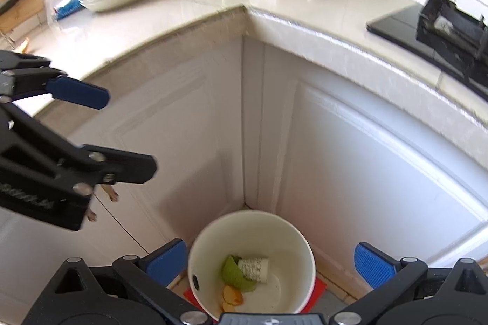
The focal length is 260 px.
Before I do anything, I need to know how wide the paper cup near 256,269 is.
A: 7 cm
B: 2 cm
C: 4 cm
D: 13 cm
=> A
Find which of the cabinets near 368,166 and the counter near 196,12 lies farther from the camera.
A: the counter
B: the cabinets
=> B
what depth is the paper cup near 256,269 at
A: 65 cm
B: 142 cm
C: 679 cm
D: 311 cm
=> A
